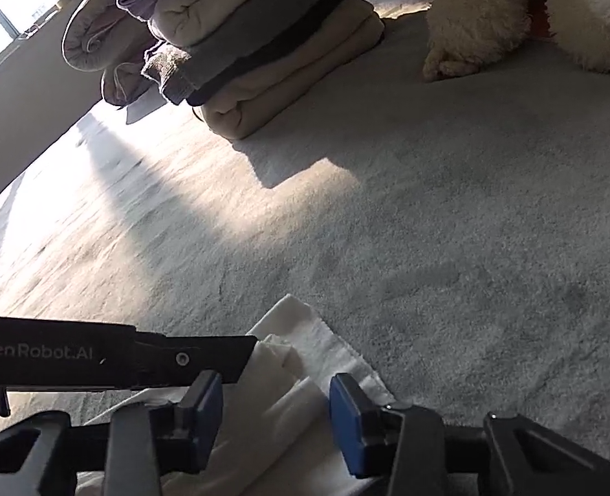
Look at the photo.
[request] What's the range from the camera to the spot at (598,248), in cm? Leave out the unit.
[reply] 14.3
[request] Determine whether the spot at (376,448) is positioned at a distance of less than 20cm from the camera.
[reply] yes
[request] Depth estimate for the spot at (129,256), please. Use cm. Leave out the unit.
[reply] 36.5
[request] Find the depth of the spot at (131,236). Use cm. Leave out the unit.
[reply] 39.3
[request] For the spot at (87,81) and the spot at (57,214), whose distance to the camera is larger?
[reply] spot at (87,81)
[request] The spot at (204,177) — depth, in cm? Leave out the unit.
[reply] 39.6
